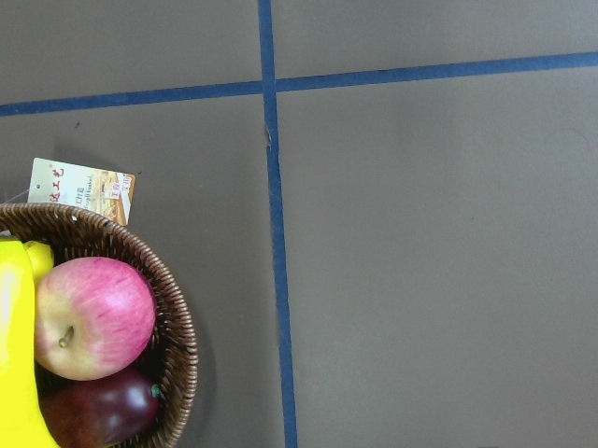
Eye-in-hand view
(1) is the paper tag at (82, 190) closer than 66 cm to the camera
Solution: Yes.
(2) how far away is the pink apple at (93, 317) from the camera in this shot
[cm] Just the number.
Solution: 27.2
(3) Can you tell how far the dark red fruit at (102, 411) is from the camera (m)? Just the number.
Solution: 0.299
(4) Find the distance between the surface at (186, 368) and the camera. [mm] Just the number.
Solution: 315
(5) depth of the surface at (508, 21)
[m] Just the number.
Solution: 0.321
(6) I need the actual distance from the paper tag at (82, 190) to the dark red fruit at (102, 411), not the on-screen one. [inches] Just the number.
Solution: 6.4
